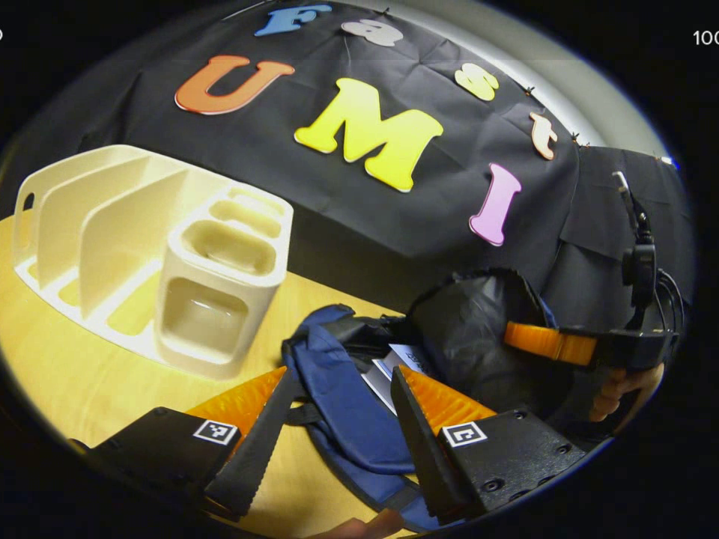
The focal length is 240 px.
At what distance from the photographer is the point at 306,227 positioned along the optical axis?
51.3 cm

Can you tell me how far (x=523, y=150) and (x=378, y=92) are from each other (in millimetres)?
514

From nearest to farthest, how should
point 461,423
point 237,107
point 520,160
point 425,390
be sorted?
point 461,423
point 425,390
point 237,107
point 520,160

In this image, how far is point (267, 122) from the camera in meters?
0.452

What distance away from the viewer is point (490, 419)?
6.2 centimetres

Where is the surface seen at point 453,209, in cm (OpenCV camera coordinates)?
(24.5, -17.6, 57.3)

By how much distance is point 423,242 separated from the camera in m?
0.573

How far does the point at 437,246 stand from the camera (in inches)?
23.19

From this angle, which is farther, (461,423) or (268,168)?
(268,168)

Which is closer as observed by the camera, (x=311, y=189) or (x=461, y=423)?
(x=461, y=423)

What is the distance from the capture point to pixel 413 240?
0.563 metres

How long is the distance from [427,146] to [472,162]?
0.478 ft

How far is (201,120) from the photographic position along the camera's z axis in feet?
1.281

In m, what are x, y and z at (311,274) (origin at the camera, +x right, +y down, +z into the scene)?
(-0.110, 0.013, 0.544)

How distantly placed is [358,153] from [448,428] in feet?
1.952

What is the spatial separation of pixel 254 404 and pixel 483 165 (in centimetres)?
75.1

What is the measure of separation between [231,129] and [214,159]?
0.317 feet

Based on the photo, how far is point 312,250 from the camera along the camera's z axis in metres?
0.528

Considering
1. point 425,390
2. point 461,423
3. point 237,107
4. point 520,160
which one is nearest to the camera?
point 461,423

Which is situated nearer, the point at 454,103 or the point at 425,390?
the point at 425,390

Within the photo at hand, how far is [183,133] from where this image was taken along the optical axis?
38.3cm

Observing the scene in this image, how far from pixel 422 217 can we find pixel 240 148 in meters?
0.487

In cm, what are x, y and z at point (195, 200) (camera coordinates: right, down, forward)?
(-25.4, -12.4, 29.4)
